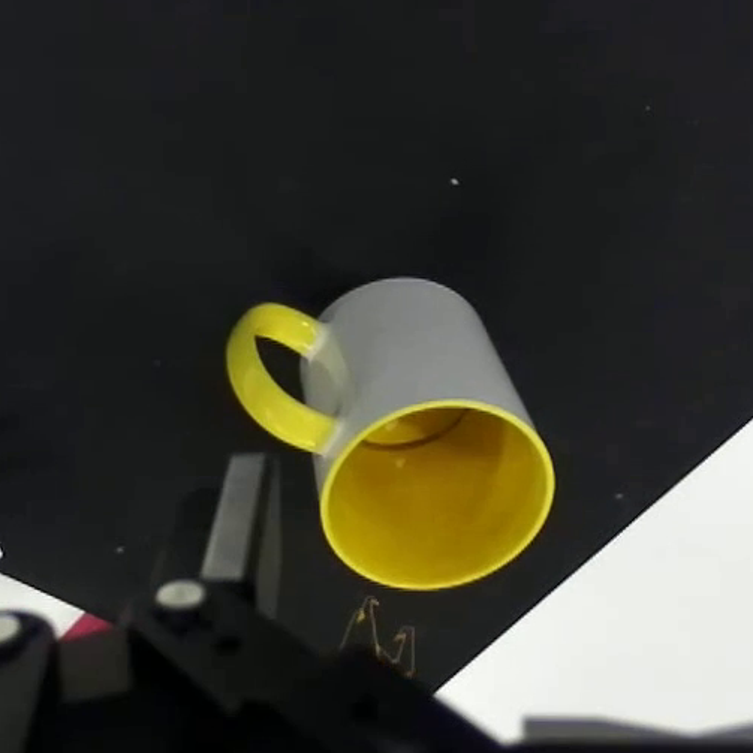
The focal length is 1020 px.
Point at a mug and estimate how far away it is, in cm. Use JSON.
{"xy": [389, 467], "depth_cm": 42.8}
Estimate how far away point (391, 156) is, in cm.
38.9
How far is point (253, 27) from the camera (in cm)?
35.9
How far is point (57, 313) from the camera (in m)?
0.41
